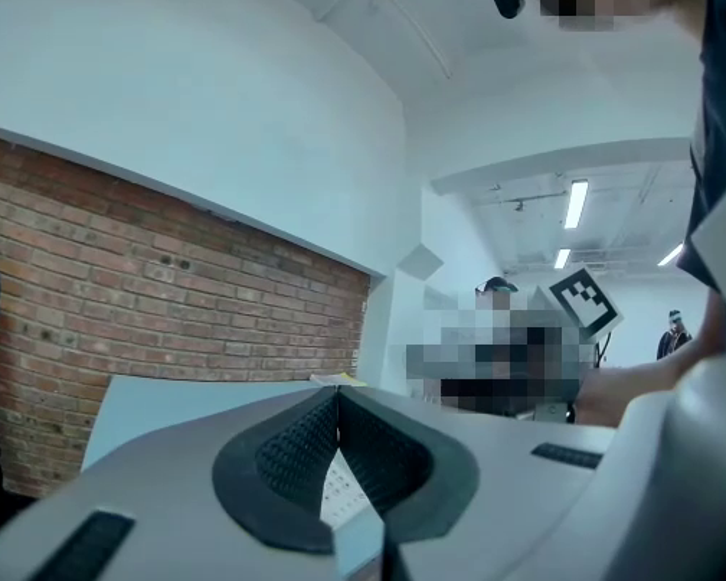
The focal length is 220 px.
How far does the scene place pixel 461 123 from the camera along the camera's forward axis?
1350mm

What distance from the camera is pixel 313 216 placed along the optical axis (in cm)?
94.6

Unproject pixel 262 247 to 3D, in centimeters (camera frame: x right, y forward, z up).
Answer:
(-44.9, 90.2, 19.5)

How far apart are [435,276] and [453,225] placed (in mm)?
819

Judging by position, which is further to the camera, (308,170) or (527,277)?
(527,277)

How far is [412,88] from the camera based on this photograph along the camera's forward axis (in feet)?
5.118

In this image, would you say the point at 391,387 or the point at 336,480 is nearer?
the point at 336,480

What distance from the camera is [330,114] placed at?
100.7 cm

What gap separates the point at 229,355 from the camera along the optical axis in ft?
2.592

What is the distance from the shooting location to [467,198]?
296.2 cm

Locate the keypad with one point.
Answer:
[340,488]

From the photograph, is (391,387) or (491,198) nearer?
(391,387)

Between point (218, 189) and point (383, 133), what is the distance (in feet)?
4.311

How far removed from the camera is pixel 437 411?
0.085m

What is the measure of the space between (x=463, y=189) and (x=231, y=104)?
1.556 metres

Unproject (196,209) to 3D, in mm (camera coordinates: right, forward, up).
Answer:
(-645, 671, 316)

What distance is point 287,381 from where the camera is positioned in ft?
3.290

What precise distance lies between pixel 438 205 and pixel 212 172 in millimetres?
1463
